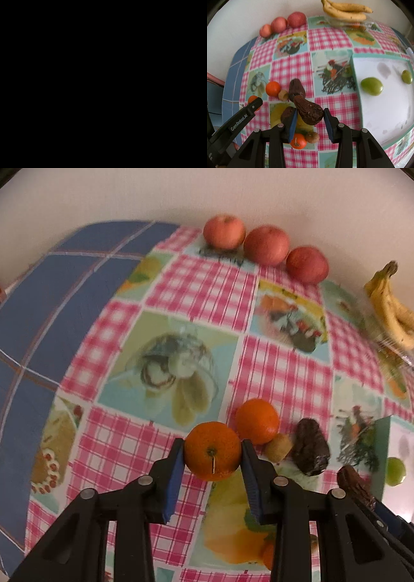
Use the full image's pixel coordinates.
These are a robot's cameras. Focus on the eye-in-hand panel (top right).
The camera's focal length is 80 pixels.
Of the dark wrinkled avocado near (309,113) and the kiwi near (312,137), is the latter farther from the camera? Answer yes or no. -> Yes
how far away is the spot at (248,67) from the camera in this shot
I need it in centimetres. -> Roughly 26.2 cm
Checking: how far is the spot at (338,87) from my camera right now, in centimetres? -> Roughly 17.2 cm
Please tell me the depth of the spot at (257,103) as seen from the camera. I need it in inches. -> Roughly 5.4 in
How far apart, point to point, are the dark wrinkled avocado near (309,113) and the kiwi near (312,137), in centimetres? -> Roughly 7.2 cm
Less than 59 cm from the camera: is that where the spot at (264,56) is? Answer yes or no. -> Yes
